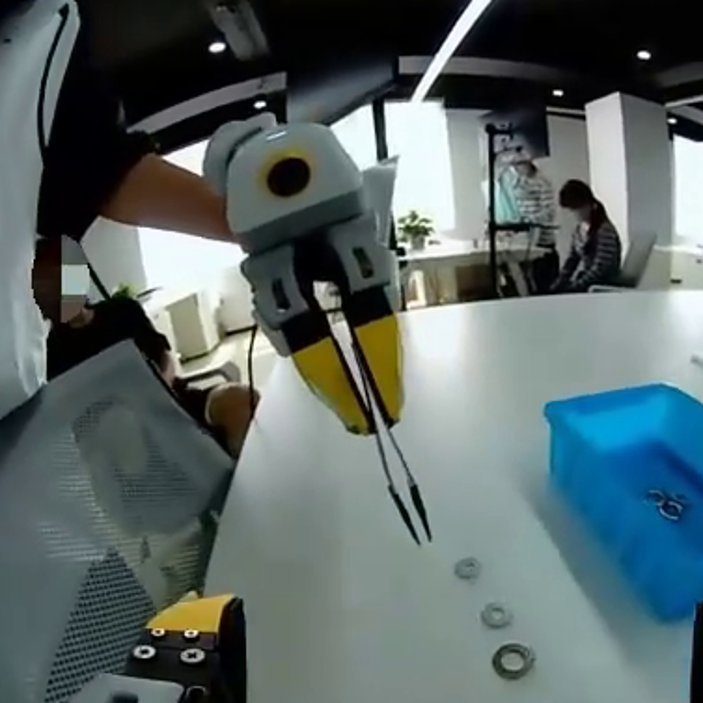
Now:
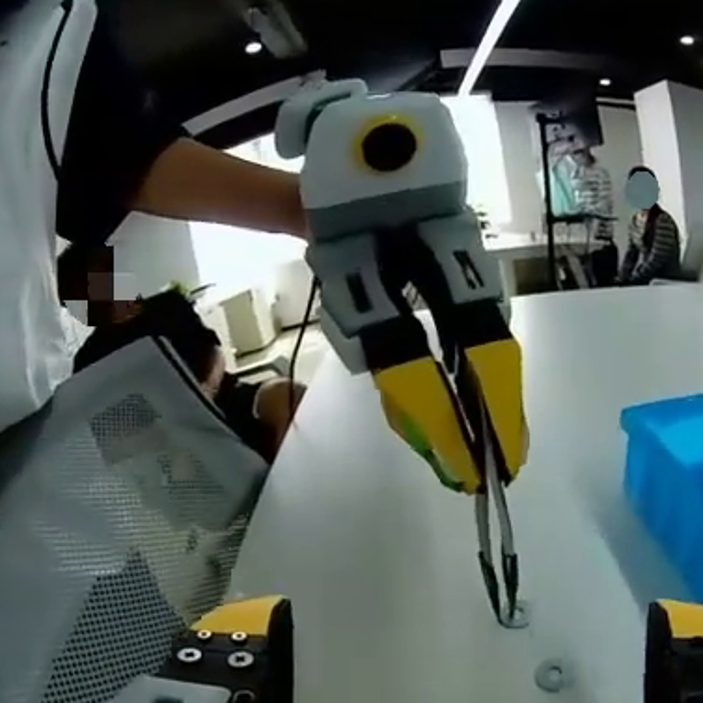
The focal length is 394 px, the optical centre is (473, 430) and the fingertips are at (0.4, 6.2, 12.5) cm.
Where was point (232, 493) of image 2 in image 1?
[202, 489]
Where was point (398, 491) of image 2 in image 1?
[353, 484]
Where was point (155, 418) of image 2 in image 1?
[132, 417]
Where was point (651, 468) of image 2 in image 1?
[570, 453]
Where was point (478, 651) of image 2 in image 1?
[426, 602]
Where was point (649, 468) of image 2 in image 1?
[569, 453]
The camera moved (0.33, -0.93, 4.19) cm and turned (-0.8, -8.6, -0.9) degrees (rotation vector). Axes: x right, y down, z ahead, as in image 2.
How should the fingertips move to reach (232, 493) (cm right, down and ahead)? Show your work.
Same point in image 1: (202, 489)
Lens distortion: too large to triangulate
Estimated depth ≈ 26.8 cm
Right of the camera ≈ -19.1 cm
Down from the camera ≈ 5.0 cm
From the fingertips = (right, down, depth) − fingertips = (-19.1, 5.0, 26.8) − (0.4, 6.2, 12.5) = (-19.5, -1.2, 14.3) cm
Between the fingers? no
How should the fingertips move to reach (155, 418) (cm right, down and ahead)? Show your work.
Same point in image 1: (132, 417)
Lens distortion: too large to triangulate
Estimated depth ≈ 22.1 cm
Right of the camera ≈ -23.4 cm
Down from the camera ≈ -0.9 cm
From the fingertips = (right, down, depth) − fingertips = (-23.4, -0.9, 22.1) − (0.4, 6.2, 12.5) = (-23.8, -7.1, 9.6) cm
Between the fingers? no
